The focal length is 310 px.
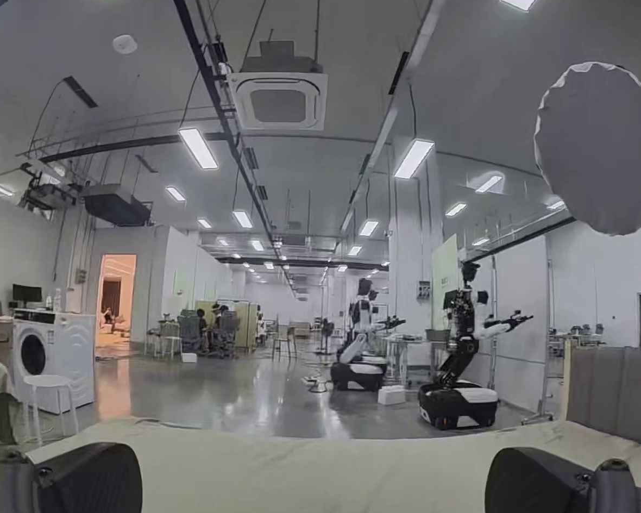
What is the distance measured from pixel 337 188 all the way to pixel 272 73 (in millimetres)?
6398

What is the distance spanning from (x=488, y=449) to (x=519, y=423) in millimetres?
2037

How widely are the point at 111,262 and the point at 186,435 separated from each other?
7.86 metres

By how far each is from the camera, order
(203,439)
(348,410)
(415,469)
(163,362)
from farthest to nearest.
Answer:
(163,362)
(348,410)
(203,439)
(415,469)

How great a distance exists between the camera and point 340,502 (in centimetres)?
55.0

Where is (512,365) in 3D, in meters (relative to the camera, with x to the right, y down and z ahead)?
(2.118, 1.123, 2.807)

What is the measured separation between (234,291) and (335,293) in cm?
298.2

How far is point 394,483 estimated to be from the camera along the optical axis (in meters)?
0.65

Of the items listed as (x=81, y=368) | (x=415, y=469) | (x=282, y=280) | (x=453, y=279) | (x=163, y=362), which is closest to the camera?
(x=415, y=469)

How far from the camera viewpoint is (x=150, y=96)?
512.1 cm

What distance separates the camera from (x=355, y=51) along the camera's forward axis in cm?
449.8

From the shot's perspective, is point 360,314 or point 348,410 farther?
point 360,314

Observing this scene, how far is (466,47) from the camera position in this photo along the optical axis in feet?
12.94

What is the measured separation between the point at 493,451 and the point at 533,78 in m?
6.09

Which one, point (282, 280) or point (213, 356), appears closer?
point (213, 356)

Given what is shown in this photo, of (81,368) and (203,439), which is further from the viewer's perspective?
(81,368)

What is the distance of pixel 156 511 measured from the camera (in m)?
0.42

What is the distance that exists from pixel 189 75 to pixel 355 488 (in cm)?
624.7

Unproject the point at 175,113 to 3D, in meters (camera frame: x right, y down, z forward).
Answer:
(-3.045, -3.141, 5.754)

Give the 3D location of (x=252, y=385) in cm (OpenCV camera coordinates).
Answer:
(-98.0, 182.3, 405.7)

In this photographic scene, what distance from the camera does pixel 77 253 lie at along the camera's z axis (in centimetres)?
612.1

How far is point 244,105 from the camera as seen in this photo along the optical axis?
3.28m

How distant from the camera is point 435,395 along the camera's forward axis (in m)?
2.37
